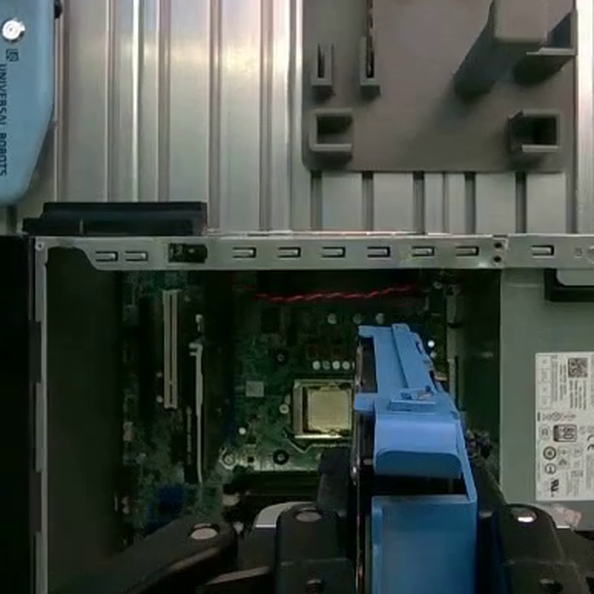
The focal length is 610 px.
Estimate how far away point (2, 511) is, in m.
0.299
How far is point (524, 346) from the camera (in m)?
0.316
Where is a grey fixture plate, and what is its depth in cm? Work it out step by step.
Position in the image: (436, 28)
Edges: (303, 28), (577, 28)
Size in the image = 577 − 303 = 274 px
True size ≈ 20.1 cm
Depth = focal length × true size / size in the image = 610 × 20.1 / 274 = 44.7 cm
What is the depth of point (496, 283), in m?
0.328
